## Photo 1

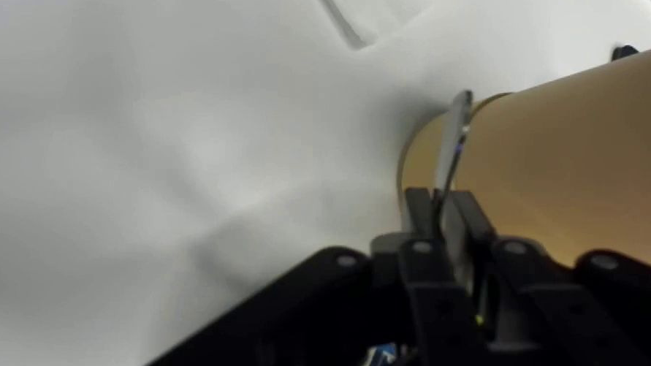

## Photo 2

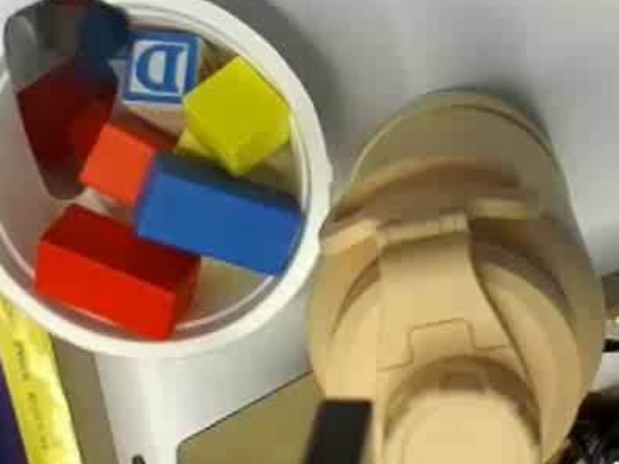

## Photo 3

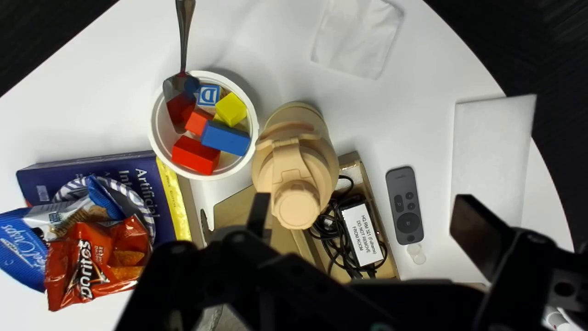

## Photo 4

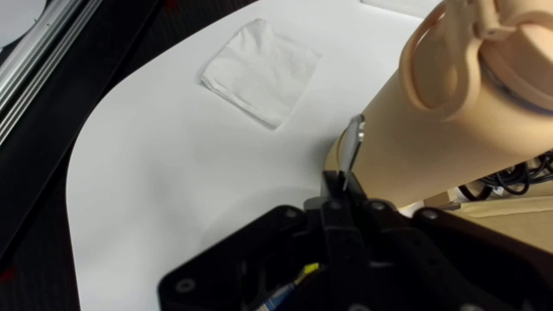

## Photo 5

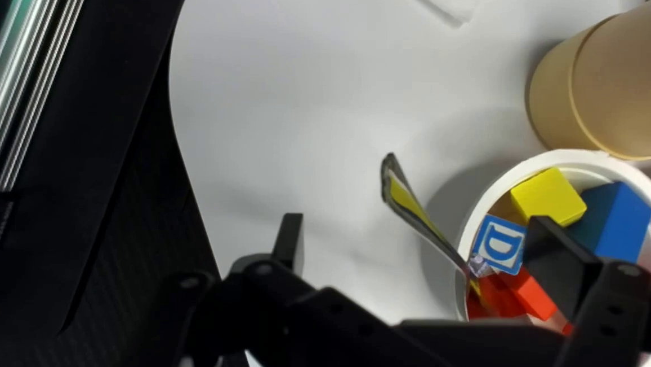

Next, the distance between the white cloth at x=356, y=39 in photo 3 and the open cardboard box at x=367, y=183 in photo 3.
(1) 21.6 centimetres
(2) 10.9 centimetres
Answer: 1
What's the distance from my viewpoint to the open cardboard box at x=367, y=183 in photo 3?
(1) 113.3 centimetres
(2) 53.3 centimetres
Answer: 2
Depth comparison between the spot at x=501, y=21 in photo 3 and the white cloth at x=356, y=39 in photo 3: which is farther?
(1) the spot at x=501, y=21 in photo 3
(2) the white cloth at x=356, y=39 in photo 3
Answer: 1
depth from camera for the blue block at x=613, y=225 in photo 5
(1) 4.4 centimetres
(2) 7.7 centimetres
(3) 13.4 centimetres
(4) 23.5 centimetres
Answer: 4
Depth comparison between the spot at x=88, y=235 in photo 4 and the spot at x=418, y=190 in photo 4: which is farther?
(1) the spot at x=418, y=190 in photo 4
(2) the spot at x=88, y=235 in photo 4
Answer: 2
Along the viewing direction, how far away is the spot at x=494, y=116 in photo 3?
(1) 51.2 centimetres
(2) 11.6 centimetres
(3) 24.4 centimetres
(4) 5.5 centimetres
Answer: 1
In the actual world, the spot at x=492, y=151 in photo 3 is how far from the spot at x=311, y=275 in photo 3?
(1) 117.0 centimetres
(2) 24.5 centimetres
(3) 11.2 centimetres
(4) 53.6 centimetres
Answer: 4
